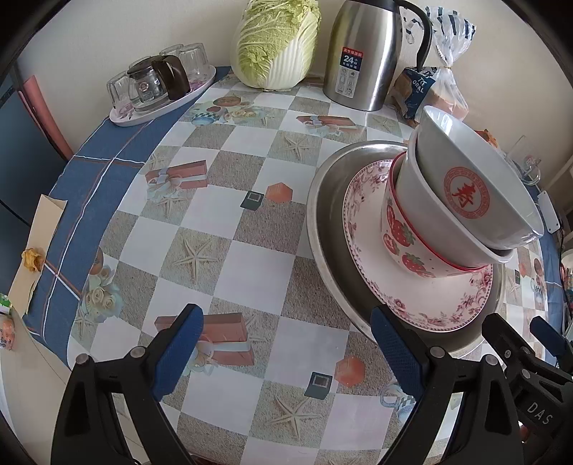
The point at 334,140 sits 284 mm from the camera.
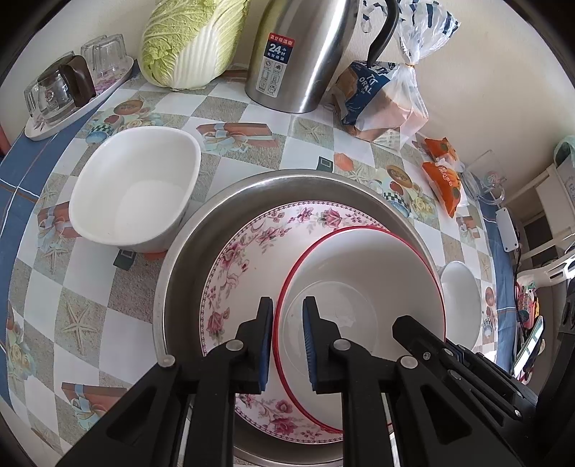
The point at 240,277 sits 149 mm from the camera.
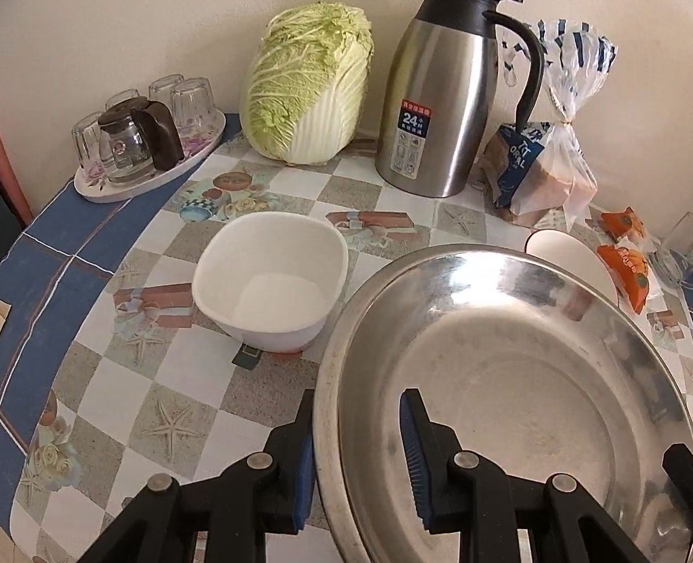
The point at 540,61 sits 230 mm from the camera.
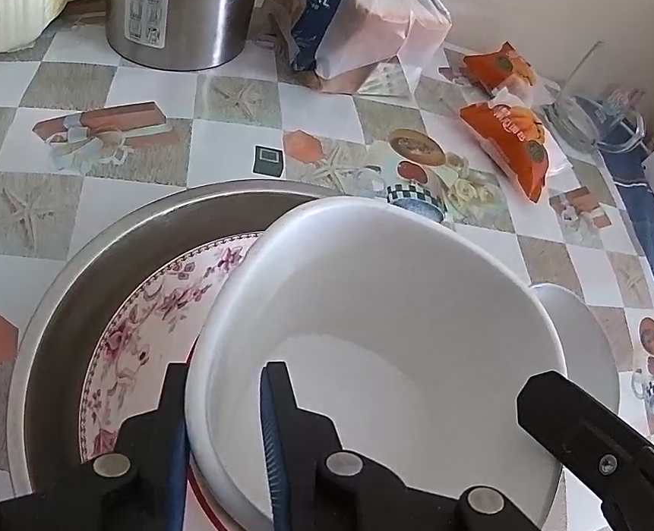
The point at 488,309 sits 154 mm from the camera.
